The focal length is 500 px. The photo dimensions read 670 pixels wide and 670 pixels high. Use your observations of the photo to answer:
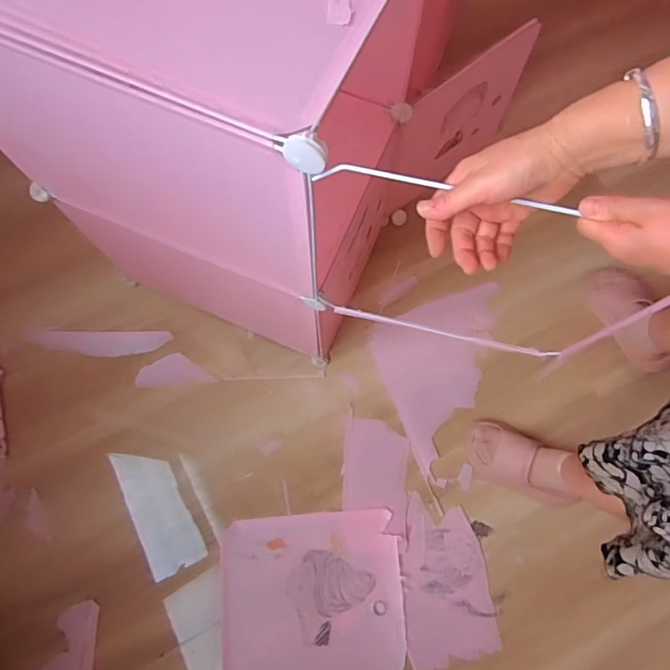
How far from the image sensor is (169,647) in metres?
0.941

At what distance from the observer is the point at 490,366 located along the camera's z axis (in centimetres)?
109.5

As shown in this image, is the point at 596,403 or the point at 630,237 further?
the point at 596,403

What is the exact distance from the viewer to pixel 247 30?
70.5 centimetres

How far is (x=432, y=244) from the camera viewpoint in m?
0.406

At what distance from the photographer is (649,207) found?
0.335m

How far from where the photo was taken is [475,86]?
974 millimetres

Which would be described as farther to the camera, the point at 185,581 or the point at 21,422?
the point at 21,422

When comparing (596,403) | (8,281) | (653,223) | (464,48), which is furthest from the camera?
(464,48)

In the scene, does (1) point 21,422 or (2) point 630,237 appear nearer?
(2) point 630,237

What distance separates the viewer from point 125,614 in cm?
96.5

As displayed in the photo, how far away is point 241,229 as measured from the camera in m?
0.693

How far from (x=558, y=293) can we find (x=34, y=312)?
1182 millimetres

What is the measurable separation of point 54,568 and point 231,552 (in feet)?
1.139

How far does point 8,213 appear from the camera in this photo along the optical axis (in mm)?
1262

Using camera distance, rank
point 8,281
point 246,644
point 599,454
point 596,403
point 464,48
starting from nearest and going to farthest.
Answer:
point 599,454, point 246,644, point 596,403, point 8,281, point 464,48

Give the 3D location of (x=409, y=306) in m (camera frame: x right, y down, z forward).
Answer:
(0.170, -0.064, 1.141)

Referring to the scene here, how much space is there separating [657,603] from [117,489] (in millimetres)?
1082

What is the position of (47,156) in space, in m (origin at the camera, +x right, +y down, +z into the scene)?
(-0.383, -0.238, 0.678)

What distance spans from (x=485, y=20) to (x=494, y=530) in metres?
1.439

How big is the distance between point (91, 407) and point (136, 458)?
148 mm

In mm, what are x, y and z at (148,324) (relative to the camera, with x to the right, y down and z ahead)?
(-414, -24, 1125)

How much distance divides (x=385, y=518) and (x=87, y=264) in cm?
88.6
